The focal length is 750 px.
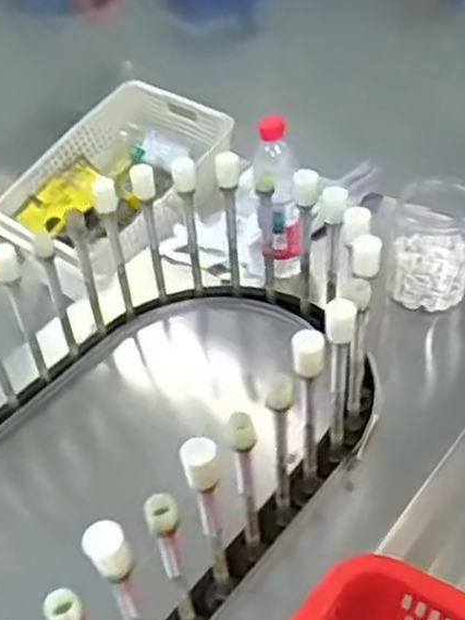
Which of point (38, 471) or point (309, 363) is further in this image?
point (38, 471)

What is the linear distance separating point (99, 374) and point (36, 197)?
0.43 metres

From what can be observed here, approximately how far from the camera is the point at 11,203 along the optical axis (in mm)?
1216

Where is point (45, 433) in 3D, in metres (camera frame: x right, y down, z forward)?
(-0.249, 0.164, 0.980)

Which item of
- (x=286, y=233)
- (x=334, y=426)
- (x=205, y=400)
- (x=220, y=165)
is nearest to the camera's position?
(x=334, y=426)

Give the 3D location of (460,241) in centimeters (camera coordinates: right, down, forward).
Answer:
(28.3, -8.4, 95.8)

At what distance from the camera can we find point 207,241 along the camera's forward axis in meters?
1.18

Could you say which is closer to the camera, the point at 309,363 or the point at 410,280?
the point at 309,363

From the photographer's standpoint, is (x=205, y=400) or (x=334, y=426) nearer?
(x=334, y=426)

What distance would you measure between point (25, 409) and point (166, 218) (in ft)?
1.25

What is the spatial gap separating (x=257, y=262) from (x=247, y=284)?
0.130ft

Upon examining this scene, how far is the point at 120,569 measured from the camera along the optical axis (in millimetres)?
527

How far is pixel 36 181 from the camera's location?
49.32 inches

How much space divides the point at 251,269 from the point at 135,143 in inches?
17.18

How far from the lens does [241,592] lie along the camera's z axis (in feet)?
2.34

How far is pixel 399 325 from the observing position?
99.6cm

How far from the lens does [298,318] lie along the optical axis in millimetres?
1017

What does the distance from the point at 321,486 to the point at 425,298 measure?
0.32 metres

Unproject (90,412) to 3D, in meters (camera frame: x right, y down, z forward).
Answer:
(-0.195, 0.141, 1.018)

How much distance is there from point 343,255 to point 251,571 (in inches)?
13.63

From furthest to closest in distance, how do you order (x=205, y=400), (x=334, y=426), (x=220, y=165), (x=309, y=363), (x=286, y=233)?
(x=205, y=400) > (x=286, y=233) > (x=220, y=165) > (x=334, y=426) > (x=309, y=363)

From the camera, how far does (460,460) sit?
3.254ft

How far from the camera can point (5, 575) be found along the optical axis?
957 millimetres
